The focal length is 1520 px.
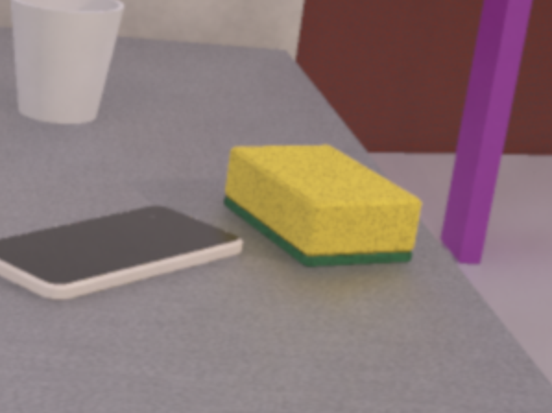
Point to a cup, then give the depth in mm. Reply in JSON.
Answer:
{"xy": [63, 52], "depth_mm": 1013}

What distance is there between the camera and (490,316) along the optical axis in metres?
0.792

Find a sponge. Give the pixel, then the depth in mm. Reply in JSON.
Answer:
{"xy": [322, 205], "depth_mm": 815}

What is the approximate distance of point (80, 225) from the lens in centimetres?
81.4

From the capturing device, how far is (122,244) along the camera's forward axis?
796 millimetres

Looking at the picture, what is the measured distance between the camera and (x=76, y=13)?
1002mm
